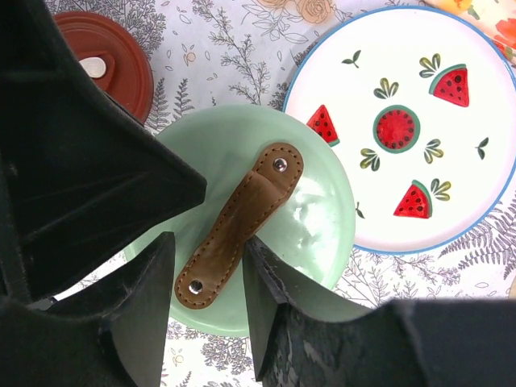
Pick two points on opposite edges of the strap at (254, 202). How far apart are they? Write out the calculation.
Actual size ≈ 8.1 cm
Edge pixels: (181, 302), (294, 148)
Size in pixels = √((294 − 181)² + (302 − 148)²) = 191 px
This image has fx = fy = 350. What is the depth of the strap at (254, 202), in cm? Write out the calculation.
Distance = focal length × actual size ÷ size in pixels = 350 × 8.1 ÷ 191 = 14.8 cm
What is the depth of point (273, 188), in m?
0.142
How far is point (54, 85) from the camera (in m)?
0.078
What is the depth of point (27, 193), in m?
0.092
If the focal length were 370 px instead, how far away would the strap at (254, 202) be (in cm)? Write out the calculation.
Distance = focal length × actual size ÷ size in pixels = 370 × 8.1 ÷ 191 = 15.7 cm
